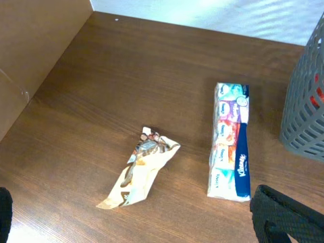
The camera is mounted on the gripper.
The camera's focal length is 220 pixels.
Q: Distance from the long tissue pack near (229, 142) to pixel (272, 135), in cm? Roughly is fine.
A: 13 cm
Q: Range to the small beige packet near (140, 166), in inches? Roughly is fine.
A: 18 in
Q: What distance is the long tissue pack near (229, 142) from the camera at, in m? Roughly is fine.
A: 0.47 m
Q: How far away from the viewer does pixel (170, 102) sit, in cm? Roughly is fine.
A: 60 cm
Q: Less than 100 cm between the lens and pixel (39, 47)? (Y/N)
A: Y
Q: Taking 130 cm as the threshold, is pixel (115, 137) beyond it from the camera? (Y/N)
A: N
